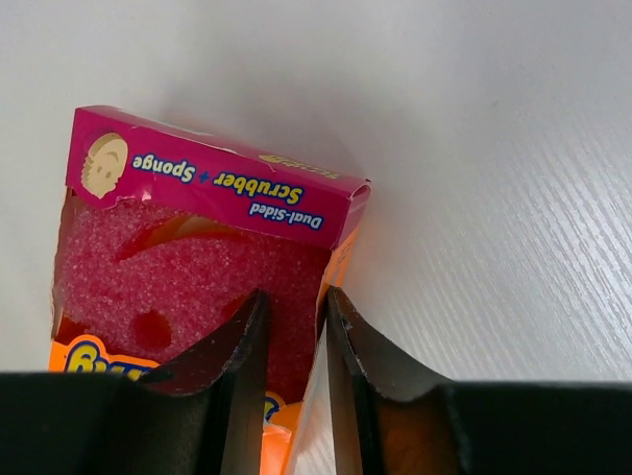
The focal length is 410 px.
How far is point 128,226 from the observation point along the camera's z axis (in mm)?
140

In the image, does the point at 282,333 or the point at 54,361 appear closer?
the point at 282,333

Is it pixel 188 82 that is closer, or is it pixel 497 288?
pixel 497 288

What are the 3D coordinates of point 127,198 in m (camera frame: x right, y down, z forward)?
(-0.064, -0.013, 0.137)

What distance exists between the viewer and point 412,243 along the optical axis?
158 mm

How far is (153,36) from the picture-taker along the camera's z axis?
0.595 ft

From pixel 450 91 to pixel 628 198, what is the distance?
6.9cm

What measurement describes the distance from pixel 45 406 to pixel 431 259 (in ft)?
0.46

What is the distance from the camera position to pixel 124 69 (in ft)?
0.62

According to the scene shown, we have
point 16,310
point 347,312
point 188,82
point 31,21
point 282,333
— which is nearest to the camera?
point 347,312

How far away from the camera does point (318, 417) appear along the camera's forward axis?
17.9 centimetres

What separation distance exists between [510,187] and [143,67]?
16.5cm

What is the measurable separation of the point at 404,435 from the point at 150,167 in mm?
120

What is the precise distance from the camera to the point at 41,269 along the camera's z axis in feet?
0.73

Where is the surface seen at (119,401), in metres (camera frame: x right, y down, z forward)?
(-0.020, 0.016, 0.040)

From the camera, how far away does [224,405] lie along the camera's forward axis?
72mm

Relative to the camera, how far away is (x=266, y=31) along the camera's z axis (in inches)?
6.52

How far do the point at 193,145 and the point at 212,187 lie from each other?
0.01 m

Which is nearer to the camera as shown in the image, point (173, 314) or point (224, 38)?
point (173, 314)

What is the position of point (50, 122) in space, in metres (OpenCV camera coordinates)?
(-0.137, -0.059, 0.206)

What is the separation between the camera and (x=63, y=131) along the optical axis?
20.4cm

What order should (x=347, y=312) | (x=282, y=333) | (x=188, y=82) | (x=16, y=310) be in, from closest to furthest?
(x=347, y=312), (x=282, y=333), (x=188, y=82), (x=16, y=310)

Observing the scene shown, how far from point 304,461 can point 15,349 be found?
185 mm
